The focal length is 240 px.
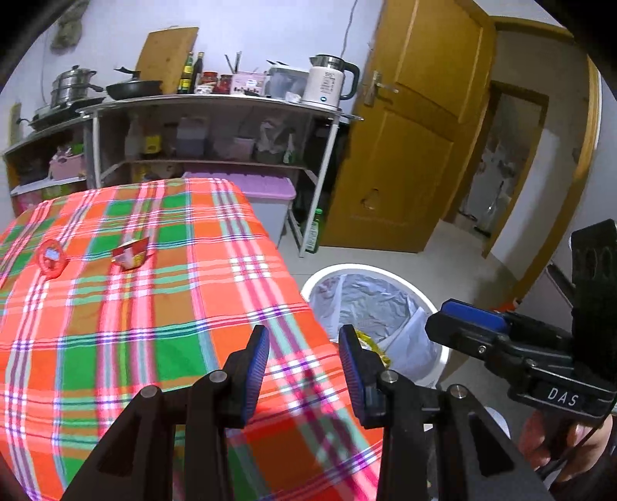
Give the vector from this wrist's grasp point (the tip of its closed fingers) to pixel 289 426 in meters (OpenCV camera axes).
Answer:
(-0.012, 0.083, 0.019)

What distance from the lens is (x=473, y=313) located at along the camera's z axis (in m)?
0.14

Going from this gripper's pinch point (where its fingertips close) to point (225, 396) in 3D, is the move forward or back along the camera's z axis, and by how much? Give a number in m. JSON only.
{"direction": "back", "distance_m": 0.060}

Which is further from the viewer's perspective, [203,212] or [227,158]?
[227,158]

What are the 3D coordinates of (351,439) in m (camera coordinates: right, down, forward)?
(0.035, 0.134, 0.149)

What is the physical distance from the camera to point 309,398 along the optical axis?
172mm

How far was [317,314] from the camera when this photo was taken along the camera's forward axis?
41.7cm

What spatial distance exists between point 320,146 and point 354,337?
48.46 inches

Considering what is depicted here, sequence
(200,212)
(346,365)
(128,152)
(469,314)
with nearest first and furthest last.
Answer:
(346,365) → (469,314) → (200,212) → (128,152)

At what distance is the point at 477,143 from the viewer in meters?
1.83

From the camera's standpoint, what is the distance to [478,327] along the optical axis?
0.10m

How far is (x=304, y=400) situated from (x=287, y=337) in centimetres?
6.5

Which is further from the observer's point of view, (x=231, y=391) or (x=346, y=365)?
(x=346, y=365)

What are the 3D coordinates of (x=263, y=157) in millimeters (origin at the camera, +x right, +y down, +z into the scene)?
(-216, -564, 1092)

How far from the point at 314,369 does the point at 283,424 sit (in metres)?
0.06

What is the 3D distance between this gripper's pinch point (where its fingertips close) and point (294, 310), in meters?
0.11

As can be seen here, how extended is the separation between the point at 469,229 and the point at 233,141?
299.1 cm

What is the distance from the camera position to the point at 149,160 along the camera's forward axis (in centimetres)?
90.4

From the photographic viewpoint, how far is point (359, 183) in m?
1.12

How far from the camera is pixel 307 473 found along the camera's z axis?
0.398 feet

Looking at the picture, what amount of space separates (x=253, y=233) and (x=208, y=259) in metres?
0.09

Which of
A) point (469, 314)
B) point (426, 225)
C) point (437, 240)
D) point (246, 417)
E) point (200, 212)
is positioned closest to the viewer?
point (246, 417)

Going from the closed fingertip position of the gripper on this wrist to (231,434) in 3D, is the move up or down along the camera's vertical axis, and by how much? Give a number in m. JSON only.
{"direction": "down", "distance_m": 0.082}

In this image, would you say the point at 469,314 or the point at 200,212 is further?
the point at 200,212

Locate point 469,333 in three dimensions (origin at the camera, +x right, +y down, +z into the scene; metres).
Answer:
(0.090, 0.035, 0.105)

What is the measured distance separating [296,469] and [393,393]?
0.389ft

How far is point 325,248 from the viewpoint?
52.20 inches
